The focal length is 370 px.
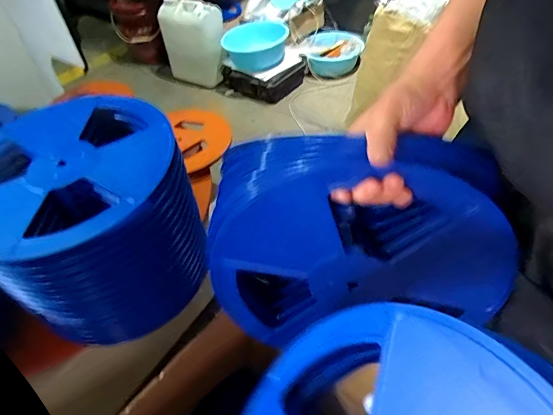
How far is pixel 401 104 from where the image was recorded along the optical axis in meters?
0.32

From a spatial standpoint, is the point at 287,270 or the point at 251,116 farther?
the point at 251,116

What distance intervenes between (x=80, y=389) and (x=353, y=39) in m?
1.92

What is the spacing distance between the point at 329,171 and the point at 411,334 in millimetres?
157

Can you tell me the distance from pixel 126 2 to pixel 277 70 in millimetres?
1113

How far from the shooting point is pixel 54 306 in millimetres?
488

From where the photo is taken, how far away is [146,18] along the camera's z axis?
196.8 centimetres

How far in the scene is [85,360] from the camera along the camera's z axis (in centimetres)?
84.2

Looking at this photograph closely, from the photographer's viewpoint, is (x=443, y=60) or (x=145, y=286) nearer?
(x=443, y=60)

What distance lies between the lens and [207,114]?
3.380 feet

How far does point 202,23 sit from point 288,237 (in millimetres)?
1792

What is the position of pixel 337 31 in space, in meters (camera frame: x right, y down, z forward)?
(0.335, -0.974, 2.047)

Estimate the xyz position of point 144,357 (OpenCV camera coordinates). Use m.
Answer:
(-0.347, 0.394, 0.945)

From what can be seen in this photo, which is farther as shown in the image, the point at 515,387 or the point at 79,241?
the point at 79,241

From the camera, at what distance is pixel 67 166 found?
0.52 meters

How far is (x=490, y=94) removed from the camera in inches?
10.88

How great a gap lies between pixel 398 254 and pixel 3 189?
1.691ft

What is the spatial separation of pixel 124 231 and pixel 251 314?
19.4 centimetres

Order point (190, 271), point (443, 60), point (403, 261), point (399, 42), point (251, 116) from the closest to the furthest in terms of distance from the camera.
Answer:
1. point (443, 60)
2. point (403, 261)
3. point (190, 271)
4. point (399, 42)
5. point (251, 116)

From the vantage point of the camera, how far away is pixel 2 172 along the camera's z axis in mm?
578

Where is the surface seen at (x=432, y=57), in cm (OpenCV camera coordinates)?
(14.0, -13.5, 33.8)

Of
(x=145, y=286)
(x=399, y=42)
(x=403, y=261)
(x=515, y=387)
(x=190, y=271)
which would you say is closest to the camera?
(x=515, y=387)

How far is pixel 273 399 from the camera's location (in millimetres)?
340
